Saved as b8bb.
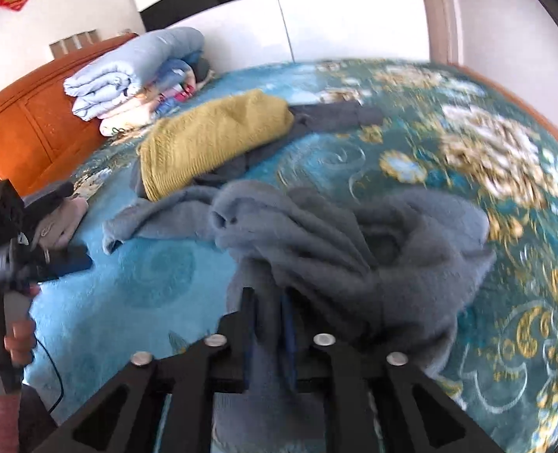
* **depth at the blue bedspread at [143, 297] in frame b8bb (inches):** 10.0
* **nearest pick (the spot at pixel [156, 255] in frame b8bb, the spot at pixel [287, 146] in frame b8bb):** spot at pixel [156, 255] in frame b8bb
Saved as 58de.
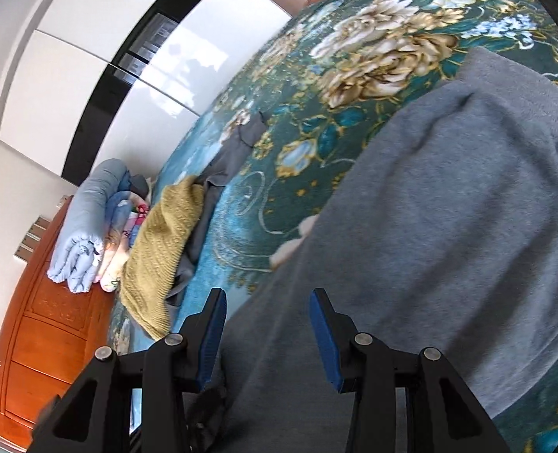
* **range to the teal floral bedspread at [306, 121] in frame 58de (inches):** 13.4
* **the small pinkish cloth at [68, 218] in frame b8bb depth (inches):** 15.2
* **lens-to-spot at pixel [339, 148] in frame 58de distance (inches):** 10.1
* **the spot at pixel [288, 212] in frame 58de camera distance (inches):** 10.9
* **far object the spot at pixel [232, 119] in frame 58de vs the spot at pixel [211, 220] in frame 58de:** spot at pixel [232, 119] in frame 58de
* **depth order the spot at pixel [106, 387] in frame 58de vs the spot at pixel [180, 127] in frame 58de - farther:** spot at pixel [180, 127] in frame 58de
